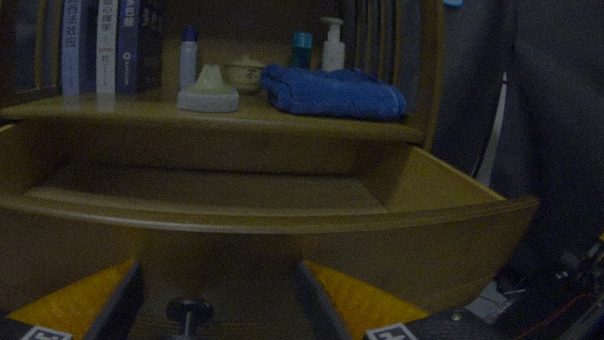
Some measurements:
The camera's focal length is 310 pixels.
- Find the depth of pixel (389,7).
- I'd say 42.2 cm.
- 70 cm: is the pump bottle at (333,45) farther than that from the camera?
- nope
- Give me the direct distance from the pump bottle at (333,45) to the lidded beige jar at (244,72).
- It's about 18.5 cm.
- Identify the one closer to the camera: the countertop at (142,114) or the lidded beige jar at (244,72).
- Going with the countertop.
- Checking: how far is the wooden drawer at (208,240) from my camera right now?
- Close to 13.1 cm.
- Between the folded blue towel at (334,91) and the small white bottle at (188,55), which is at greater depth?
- The small white bottle, by depth.
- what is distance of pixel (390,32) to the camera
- Estimated at 43.1 cm.
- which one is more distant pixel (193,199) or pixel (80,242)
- Probably pixel (193,199).
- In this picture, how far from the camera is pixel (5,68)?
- Depth: 22.2 cm.
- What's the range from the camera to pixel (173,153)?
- The camera is 42.8 cm from pixel (173,153).
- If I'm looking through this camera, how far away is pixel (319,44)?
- About 61.3 cm from the camera.
